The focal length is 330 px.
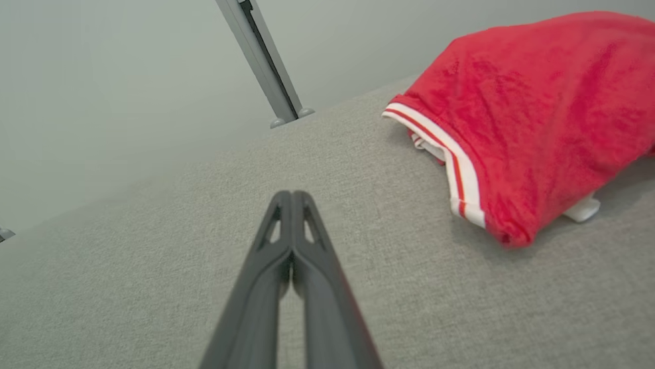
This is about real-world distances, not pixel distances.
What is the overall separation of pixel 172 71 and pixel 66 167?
0.44 metres

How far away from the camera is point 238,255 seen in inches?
10.21

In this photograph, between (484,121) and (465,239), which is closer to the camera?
(465,239)

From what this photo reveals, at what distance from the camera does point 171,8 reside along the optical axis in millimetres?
582

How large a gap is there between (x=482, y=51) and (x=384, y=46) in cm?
44.3

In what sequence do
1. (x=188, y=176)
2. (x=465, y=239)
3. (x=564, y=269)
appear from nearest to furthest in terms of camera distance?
(x=564, y=269)
(x=465, y=239)
(x=188, y=176)

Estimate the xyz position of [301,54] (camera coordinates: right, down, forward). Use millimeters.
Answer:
(-52, -263, 655)

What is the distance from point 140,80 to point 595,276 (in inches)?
30.56

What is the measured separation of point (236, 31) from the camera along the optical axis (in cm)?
61.9

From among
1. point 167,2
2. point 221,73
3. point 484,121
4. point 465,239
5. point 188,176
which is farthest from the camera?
point 221,73

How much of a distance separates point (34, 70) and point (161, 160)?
1.071ft

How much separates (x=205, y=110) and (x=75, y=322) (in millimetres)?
537

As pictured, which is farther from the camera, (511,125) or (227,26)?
(227,26)

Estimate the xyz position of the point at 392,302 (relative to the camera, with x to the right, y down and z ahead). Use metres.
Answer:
(0.037, 0.069, 0.193)

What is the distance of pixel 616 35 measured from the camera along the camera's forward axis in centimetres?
20.6

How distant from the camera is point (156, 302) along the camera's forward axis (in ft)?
0.82

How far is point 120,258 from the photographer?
1.037ft

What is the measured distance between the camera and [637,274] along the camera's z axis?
0.17 m

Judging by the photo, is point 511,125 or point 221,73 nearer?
point 511,125

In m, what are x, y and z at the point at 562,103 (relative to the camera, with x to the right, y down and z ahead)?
(0.128, -0.045, 0.187)

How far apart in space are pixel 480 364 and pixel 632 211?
12.5 centimetres

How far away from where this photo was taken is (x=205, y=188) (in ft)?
1.20

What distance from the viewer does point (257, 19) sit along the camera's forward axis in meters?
0.61
